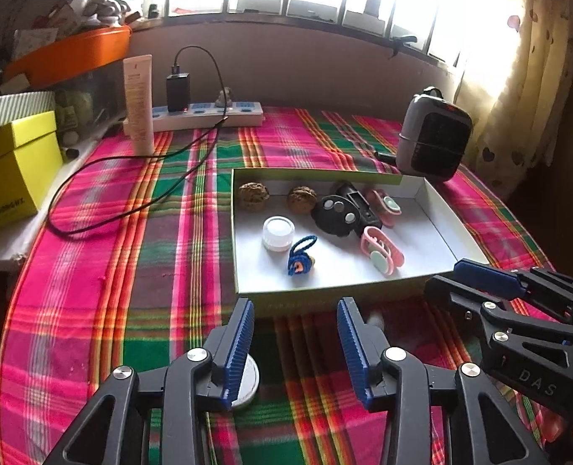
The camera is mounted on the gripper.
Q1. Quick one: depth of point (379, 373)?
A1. 2.8 in.

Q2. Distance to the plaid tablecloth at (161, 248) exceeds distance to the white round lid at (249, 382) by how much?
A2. 3.6 in.

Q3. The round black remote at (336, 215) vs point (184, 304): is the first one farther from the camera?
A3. Yes.

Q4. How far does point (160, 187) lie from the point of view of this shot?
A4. 10.7 in.

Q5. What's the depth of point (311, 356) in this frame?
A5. 6.4 in.

